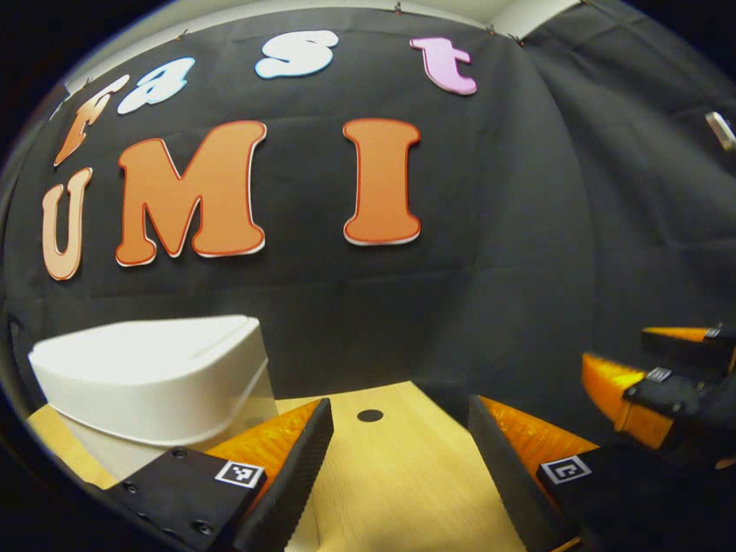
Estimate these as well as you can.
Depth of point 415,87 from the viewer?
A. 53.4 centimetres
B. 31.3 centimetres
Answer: A
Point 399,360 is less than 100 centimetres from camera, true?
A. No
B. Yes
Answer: B
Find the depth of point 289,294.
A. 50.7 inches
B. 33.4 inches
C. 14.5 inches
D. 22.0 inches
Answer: D
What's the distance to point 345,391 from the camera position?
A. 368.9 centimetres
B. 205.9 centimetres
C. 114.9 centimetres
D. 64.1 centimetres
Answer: D
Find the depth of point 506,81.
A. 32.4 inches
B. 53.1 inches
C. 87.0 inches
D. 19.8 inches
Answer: D
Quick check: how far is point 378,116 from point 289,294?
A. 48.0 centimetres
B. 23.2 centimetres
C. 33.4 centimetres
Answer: A
